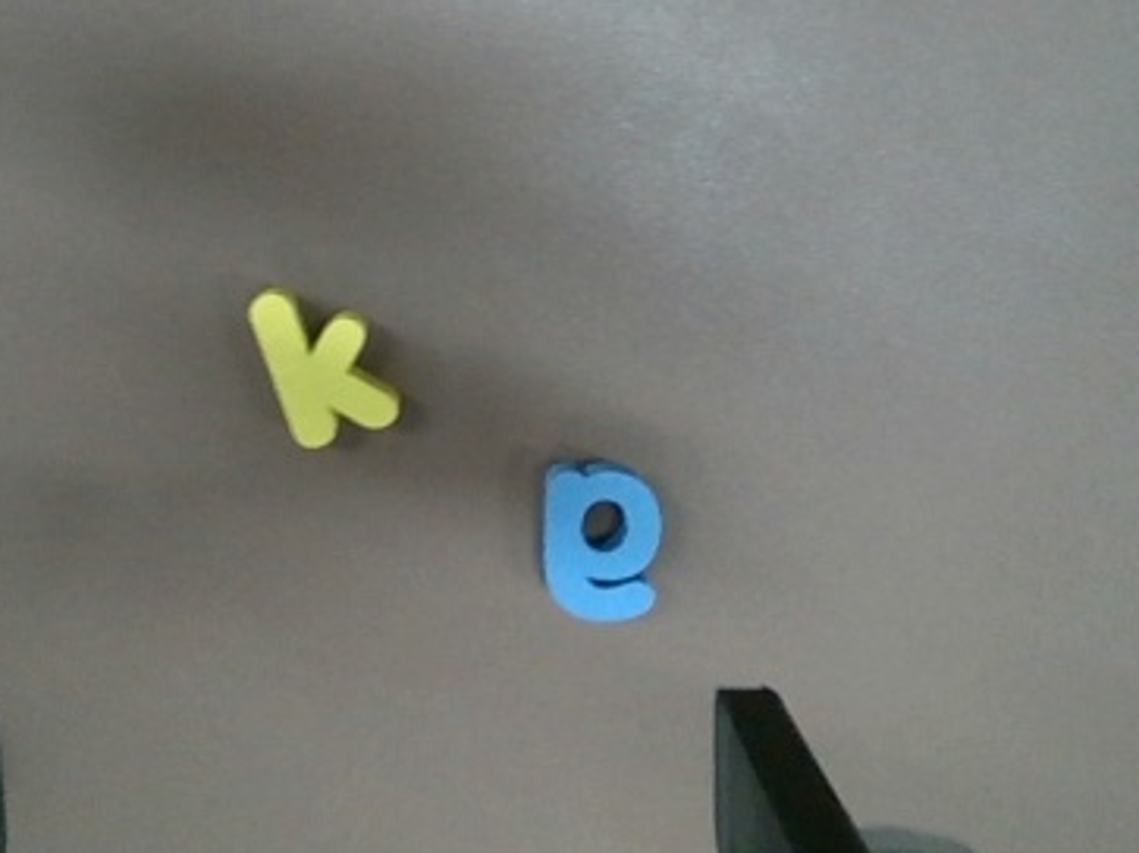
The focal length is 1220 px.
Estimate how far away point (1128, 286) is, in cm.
25.0
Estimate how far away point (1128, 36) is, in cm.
24.1
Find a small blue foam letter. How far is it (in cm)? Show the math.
Location: (597, 584)
Opposite edges: (602, 465), (602, 622)
Size in pixels = 622 - 465 = 157 px
True size ≈ 3.4 cm
Distance = focal length * true size / size in pixels = 1220 * 3.4 / 157 = 26.4 cm
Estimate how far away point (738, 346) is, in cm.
25.3
